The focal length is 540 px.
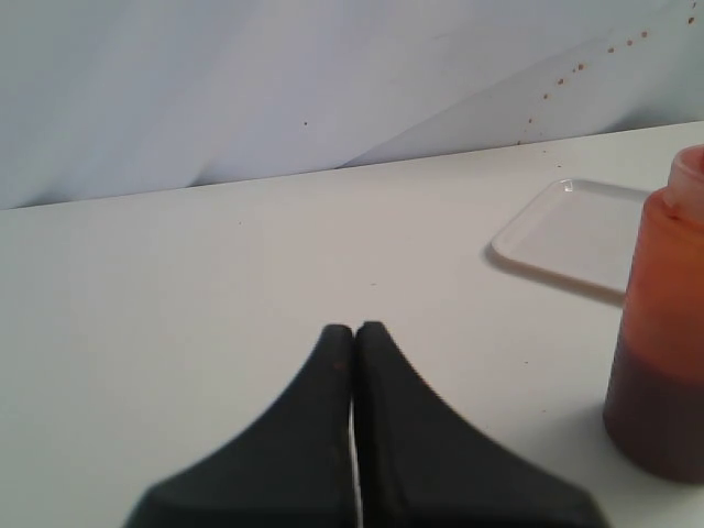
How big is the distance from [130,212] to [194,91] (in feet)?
0.552

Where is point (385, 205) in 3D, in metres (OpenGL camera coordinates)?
(0.041, 0.040, -0.619)

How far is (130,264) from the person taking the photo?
0.561 m

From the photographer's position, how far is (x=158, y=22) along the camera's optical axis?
616mm

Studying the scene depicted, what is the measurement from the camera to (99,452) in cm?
35.2

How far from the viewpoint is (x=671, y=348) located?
0.268m

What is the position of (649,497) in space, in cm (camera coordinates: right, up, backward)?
(15.9, -13.7, -29.0)

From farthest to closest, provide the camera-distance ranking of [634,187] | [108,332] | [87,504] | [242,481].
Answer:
[634,187] > [108,332] > [87,504] > [242,481]

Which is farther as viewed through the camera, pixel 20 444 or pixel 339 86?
pixel 339 86

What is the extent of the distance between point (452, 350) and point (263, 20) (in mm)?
437

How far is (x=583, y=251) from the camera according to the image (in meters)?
0.497

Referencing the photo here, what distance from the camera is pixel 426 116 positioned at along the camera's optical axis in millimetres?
706

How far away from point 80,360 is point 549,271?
15.50 inches

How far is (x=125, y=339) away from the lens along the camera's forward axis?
1.480 feet

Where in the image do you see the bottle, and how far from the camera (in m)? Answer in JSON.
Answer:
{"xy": [662, 331], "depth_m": 0.267}

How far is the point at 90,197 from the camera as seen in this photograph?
2.376ft

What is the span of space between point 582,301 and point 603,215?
0.504ft

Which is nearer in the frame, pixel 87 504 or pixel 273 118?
pixel 87 504
